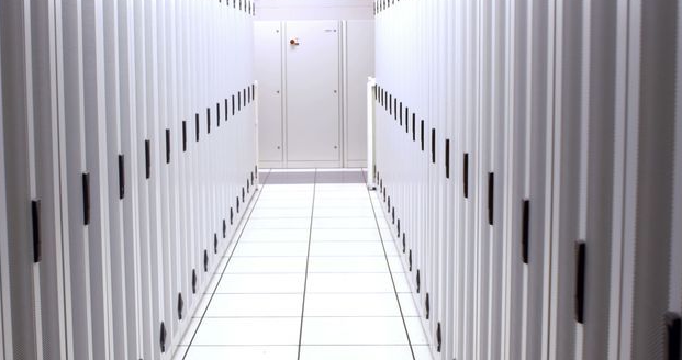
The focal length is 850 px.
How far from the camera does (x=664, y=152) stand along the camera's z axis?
132 cm

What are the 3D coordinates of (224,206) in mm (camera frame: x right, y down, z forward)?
(-926, 213, 6726)

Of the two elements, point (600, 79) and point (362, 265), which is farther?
point (362, 265)

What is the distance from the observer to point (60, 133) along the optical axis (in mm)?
2492

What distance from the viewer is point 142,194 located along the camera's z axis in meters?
3.59

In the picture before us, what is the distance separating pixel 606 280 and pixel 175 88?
3.10 m

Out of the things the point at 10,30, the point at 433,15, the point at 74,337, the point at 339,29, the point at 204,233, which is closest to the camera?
the point at 10,30

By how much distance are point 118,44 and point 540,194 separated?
5.72ft

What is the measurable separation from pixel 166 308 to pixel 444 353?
53.6 inches

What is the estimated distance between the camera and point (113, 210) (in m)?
3.11

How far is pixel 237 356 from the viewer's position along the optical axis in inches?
174

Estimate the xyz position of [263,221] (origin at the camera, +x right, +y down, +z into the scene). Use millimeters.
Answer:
(-748, 393, 8123)

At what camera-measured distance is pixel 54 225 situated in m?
2.45

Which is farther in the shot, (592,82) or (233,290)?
(233,290)

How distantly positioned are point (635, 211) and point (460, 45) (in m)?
1.89

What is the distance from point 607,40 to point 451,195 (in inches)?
81.4

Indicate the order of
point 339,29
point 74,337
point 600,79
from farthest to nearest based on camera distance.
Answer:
point 339,29 > point 74,337 > point 600,79

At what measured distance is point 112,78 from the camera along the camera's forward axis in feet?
9.99

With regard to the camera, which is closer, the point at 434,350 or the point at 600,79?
the point at 600,79

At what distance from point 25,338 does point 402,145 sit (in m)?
4.18

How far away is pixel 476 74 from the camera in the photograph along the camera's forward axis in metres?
2.94

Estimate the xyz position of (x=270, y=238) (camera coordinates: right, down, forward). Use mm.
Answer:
(-608, 505, 7318)

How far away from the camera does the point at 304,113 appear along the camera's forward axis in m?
11.5
